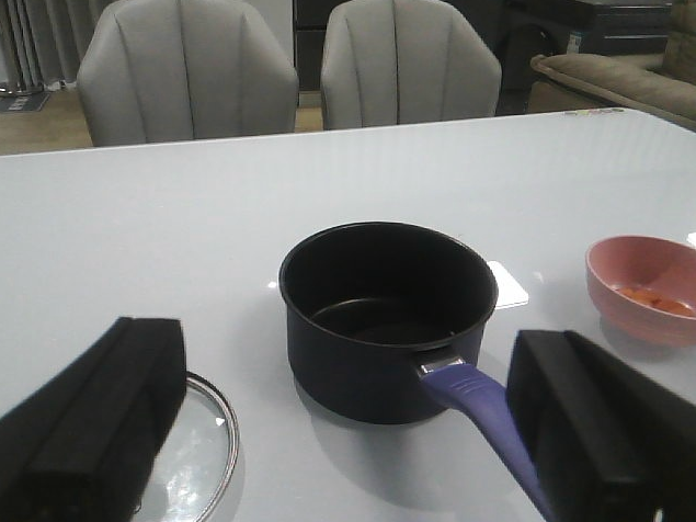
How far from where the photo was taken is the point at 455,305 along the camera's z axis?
1.561ft

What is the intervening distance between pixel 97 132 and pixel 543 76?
1422 millimetres

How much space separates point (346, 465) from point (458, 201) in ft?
1.431

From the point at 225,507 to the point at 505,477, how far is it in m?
0.189

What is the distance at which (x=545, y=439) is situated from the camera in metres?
0.089

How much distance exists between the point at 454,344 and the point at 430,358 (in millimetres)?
20

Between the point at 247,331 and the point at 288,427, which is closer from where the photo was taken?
the point at 288,427

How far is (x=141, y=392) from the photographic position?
85mm

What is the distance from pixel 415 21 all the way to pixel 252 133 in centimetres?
51.0

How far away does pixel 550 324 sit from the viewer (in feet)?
1.674

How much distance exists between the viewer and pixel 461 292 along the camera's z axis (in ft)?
1.525

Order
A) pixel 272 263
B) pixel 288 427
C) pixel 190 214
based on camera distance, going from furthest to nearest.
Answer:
pixel 190 214 → pixel 272 263 → pixel 288 427

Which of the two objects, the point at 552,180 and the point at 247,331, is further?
the point at 552,180

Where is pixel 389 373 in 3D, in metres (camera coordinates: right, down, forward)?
(0.028, 0.076, 0.369)

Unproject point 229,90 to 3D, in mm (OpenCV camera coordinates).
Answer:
(-288, -414, 1292)

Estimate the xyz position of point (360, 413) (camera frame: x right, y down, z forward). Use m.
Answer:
(0.009, 0.112, 0.402)

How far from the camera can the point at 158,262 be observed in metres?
0.586

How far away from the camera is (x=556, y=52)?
200.7 cm

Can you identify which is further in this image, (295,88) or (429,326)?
(295,88)

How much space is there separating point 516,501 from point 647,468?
1.073ft

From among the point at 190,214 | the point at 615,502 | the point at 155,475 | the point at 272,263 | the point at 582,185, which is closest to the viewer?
the point at 615,502

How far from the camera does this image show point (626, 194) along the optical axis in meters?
0.758

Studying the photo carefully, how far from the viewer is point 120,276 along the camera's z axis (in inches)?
22.08
